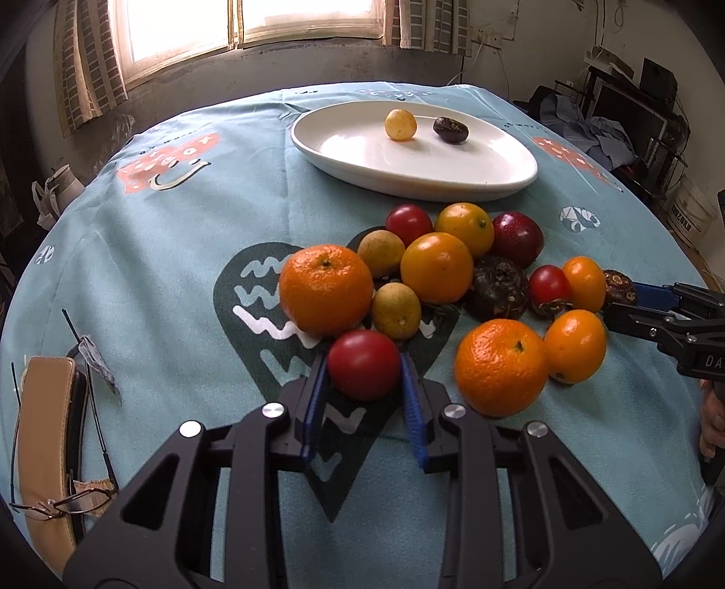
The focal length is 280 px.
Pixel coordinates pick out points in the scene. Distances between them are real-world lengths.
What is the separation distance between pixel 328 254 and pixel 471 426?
93mm

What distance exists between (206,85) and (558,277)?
117.6 centimetres

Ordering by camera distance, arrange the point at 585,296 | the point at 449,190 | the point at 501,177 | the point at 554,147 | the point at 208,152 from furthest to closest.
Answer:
1. the point at 554,147
2. the point at 208,152
3. the point at 501,177
4. the point at 449,190
5. the point at 585,296

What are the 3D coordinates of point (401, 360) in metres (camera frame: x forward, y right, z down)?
(0.113, 0.016, 0.030)

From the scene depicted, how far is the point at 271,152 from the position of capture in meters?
0.263

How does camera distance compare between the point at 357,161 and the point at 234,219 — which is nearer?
the point at 234,219

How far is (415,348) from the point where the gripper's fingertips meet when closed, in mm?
27

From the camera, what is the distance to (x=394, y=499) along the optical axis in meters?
0.087

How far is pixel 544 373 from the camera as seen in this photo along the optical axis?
96 mm

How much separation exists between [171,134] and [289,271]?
0.481m

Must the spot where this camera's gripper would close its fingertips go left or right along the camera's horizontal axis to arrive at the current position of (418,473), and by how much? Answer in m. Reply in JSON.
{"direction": "right", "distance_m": 0.023}

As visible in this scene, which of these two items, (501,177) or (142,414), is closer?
(142,414)

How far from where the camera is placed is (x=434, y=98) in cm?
40.2

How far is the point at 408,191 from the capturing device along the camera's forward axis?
0.610ft

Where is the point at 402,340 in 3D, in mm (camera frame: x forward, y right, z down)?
(132, 19, 25)

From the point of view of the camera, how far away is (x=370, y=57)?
2.633 ft

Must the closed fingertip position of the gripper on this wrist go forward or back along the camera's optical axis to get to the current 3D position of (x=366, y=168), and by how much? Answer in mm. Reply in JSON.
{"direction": "forward", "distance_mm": 46}

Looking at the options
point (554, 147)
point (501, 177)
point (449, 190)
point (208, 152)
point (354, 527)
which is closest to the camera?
point (354, 527)

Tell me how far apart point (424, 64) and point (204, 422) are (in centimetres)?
125.7

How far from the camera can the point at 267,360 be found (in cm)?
12.4

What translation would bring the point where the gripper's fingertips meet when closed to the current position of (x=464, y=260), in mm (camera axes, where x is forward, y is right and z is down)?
(3, 52, -49)

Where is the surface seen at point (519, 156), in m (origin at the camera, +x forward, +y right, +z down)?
(0.247, 0.174, -0.146)

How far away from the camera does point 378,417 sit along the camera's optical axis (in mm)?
109

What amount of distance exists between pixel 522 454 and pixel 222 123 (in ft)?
1.511

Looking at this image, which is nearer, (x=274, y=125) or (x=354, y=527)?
(x=354, y=527)

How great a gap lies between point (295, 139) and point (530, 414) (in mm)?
259

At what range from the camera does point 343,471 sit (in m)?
0.094
